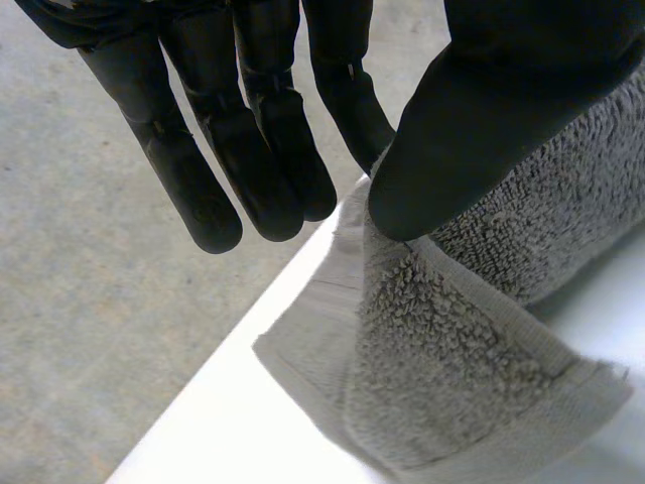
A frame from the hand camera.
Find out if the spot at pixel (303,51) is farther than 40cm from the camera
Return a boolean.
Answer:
true
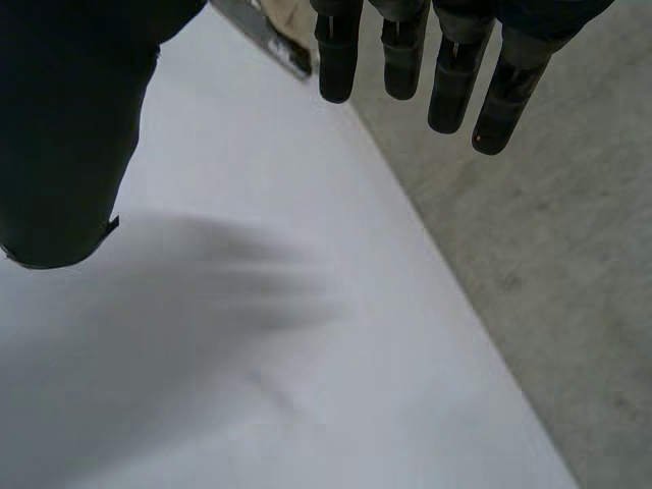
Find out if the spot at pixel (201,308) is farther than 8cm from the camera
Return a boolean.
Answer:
true
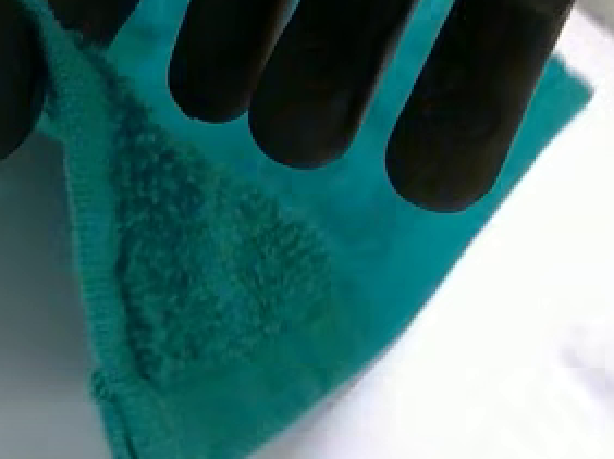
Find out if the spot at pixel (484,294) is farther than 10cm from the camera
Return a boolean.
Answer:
true
